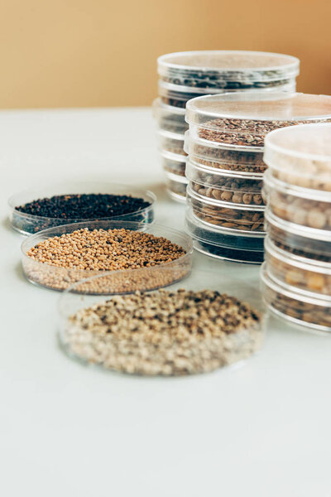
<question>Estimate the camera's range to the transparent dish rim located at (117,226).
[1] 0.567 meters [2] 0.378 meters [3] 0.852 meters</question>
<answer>1</answer>
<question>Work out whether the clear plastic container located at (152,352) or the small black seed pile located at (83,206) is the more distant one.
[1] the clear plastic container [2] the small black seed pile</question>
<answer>2</answer>
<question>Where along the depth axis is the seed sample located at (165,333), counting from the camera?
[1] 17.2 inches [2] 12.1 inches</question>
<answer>1</answer>
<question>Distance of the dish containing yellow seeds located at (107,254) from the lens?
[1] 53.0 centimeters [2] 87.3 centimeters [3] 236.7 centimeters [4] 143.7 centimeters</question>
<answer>1</answer>
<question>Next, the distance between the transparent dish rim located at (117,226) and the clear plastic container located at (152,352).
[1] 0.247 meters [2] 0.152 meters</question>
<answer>2</answer>
